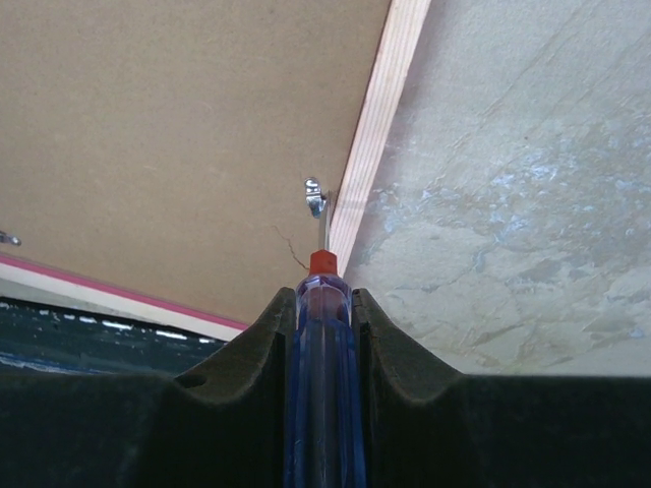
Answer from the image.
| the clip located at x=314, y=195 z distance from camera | 23.1 cm |
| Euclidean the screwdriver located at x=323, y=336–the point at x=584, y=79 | 16.3 cm |
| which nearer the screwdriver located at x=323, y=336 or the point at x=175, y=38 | the screwdriver located at x=323, y=336 |
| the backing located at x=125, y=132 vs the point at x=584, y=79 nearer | the point at x=584, y=79 |
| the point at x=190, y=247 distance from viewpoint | 26.4 cm |
